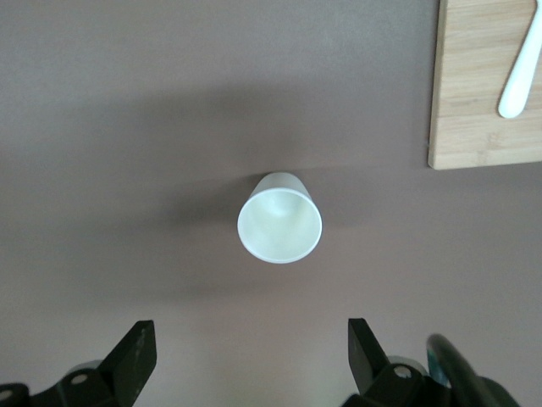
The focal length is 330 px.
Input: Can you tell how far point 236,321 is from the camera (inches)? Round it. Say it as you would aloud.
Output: eighteen inches
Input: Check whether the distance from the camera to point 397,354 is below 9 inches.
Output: no
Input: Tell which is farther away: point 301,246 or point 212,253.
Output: point 212,253
